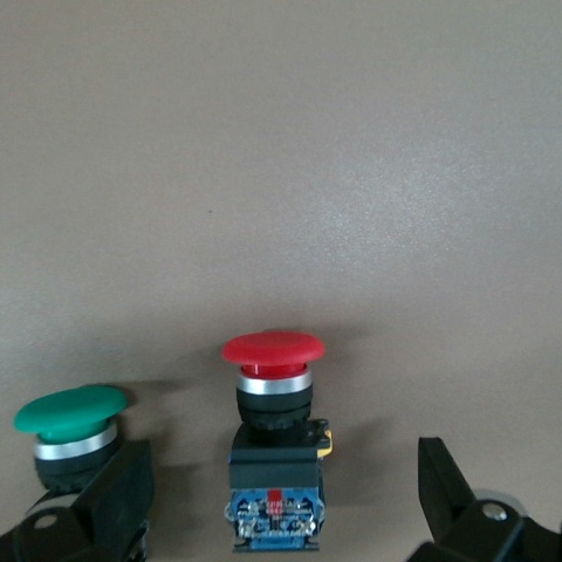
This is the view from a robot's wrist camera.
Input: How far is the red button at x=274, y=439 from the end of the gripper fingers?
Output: The red button at x=274, y=439 is 0.012 m away.
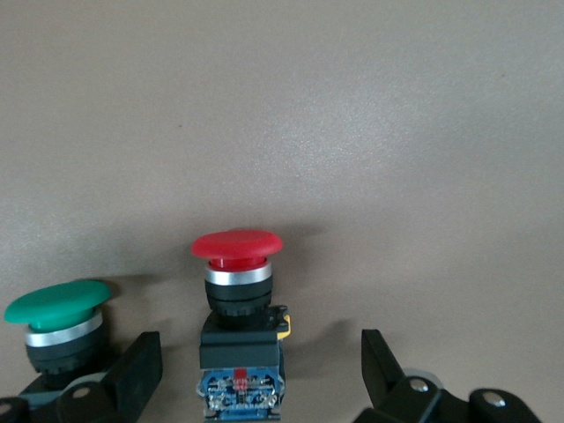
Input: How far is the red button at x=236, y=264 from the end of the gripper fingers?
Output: The red button at x=236, y=264 is 0.043 m away.
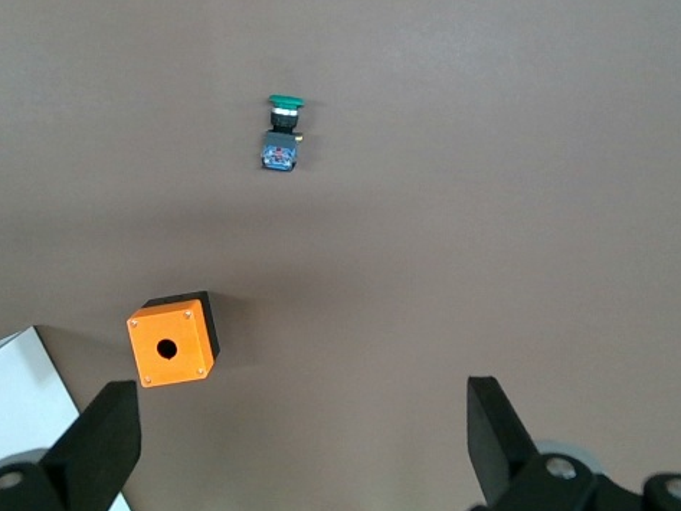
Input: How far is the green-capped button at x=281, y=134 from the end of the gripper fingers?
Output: The green-capped button at x=281, y=134 is 0.448 m away.
